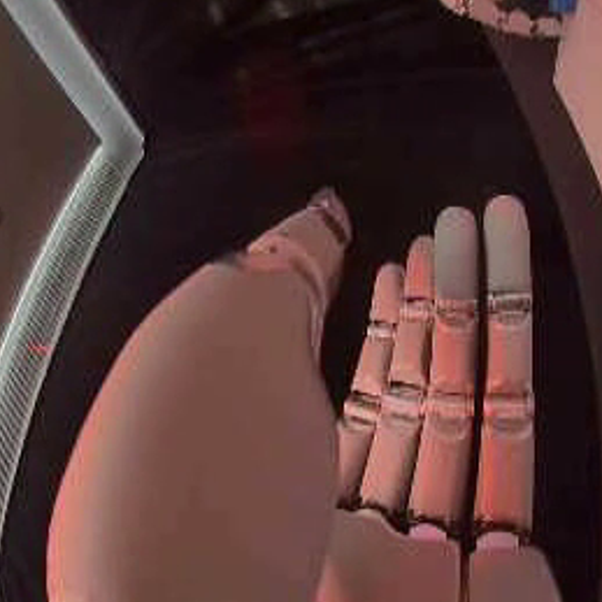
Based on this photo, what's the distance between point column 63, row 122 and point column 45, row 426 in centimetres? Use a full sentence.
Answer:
Between point column 63, row 122 and point column 45, row 426, the distance is 104.4 centimeters.
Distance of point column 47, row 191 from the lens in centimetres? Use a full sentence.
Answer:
Point column 47, row 191 has a depth from the camera of 104.7 centimeters.
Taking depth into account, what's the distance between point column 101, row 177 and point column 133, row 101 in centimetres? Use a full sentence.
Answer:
Measured in 3D, the distance from point column 101, row 177 to point column 133, row 101 is 41.3 centimeters.
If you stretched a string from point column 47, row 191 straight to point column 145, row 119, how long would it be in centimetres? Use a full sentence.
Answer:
A string stretched from point column 47, row 191 to point column 145, row 119 would measure 64.8 centimeters.
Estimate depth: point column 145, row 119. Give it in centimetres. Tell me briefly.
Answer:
The scene depth at point column 145, row 119 is 149.3 centimeters.
